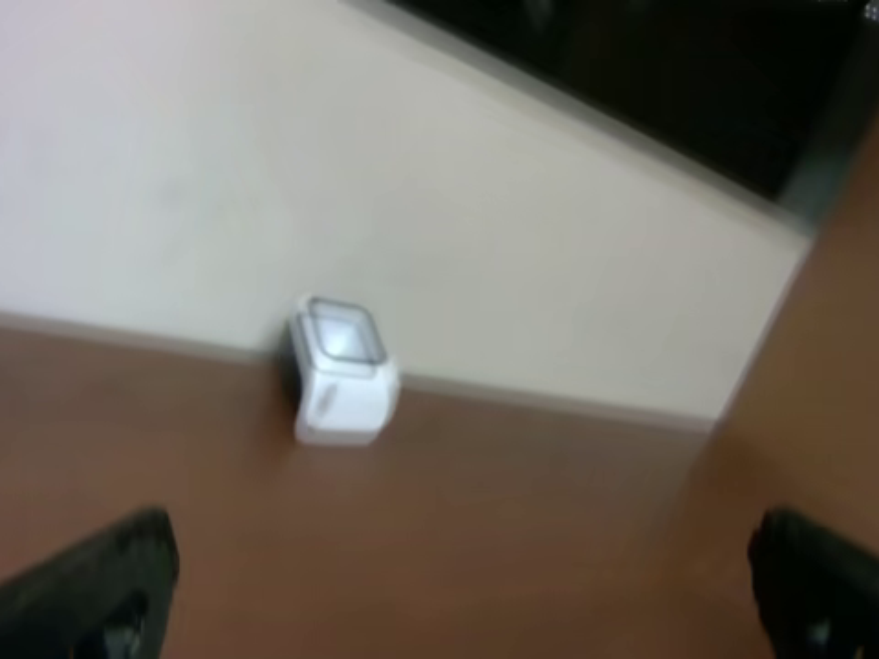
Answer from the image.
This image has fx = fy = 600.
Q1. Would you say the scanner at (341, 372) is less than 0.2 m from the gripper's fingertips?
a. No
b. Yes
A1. a.

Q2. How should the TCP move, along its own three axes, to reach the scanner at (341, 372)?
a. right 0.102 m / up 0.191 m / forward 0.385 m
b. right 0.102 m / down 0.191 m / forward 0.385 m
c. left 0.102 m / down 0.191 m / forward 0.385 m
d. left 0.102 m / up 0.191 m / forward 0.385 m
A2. c.

